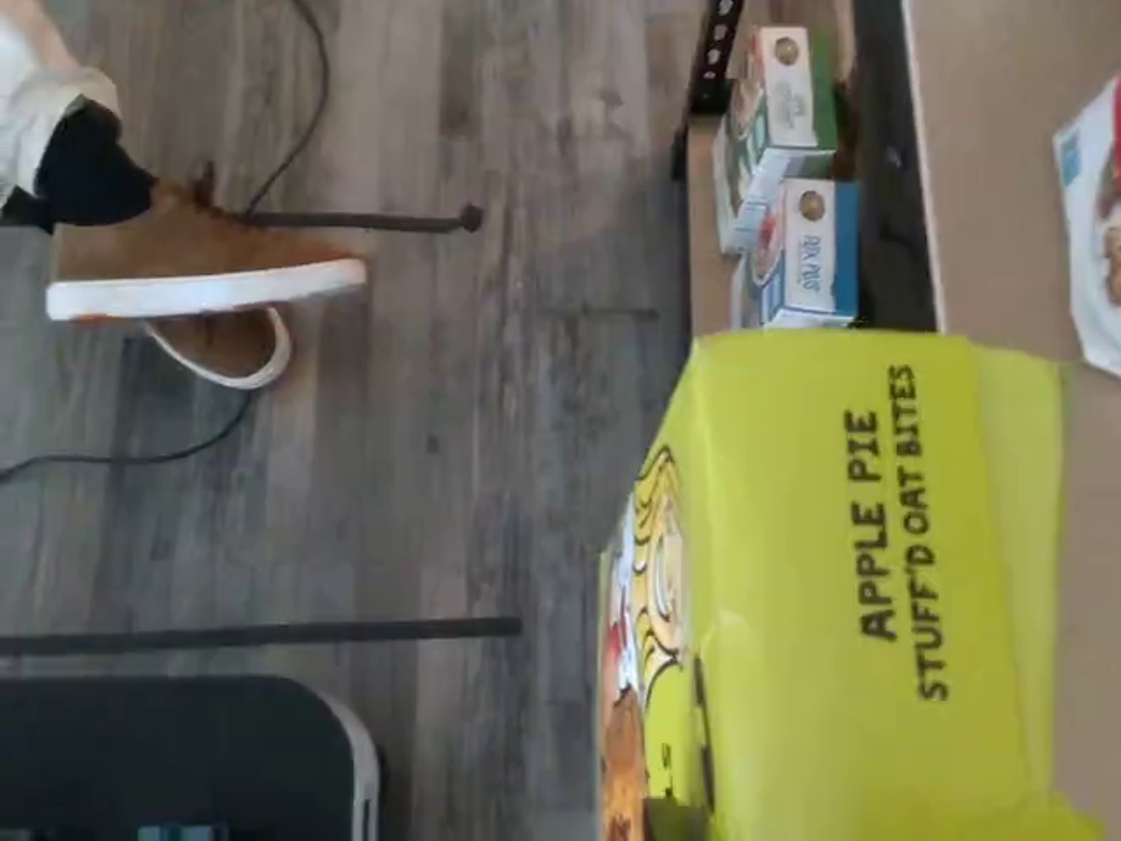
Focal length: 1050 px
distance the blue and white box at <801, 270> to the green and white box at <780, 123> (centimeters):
14.3
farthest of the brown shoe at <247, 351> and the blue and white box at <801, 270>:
brown shoe
